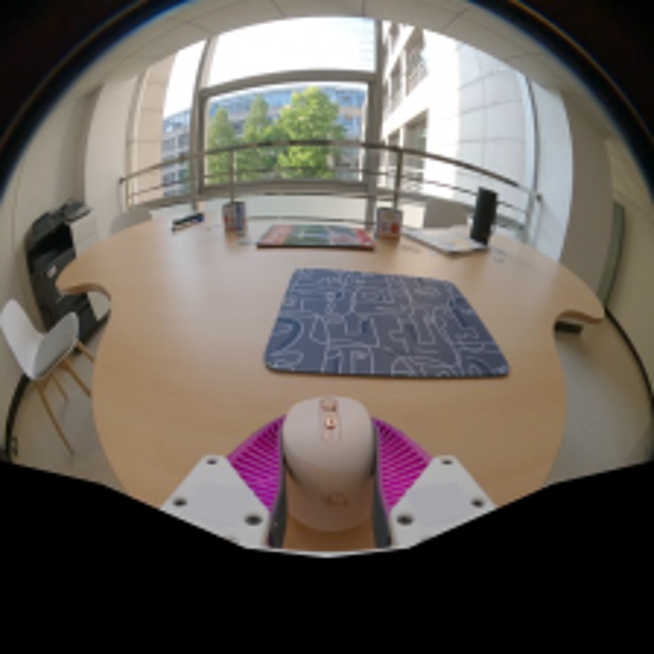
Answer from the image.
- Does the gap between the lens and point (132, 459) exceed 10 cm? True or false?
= true
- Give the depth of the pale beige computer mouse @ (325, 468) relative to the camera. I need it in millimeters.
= 105
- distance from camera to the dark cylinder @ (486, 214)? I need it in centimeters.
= 71.8
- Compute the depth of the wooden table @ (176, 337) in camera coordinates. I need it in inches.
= 11.5
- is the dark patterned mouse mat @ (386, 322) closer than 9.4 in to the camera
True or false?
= false
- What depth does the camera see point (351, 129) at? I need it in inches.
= 59.7
